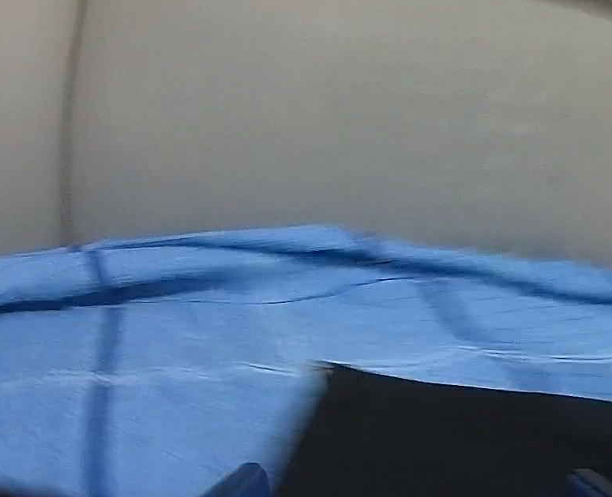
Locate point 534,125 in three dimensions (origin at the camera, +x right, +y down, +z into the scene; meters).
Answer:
(0.173, -0.100, 0.438)

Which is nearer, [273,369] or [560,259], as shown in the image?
[273,369]

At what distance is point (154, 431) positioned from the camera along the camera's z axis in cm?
23.4

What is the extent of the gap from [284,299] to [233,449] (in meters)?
0.136

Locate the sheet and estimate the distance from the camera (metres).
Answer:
[32,366], 0.280 metres

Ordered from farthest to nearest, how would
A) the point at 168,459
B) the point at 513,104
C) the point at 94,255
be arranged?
1. the point at 513,104
2. the point at 94,255
3. the point at 168,459

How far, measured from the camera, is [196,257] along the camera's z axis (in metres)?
0.380

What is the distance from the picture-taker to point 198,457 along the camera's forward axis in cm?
22.1

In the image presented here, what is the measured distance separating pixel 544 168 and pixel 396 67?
5.54 inches

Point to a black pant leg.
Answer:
(506,453)

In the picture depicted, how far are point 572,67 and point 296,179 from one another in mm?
243

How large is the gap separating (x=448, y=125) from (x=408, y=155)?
3.9 cm

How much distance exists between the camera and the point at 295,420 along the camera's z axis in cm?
23.0

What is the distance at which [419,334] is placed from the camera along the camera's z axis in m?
0.315

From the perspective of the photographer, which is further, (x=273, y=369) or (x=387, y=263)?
(x=387, y=263)

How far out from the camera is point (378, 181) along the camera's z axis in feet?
1.398

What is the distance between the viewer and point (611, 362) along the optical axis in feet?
0.972

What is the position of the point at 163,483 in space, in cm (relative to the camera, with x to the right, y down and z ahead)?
(-5.5, 8.4, 20.6)

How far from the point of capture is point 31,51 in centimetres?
40.9
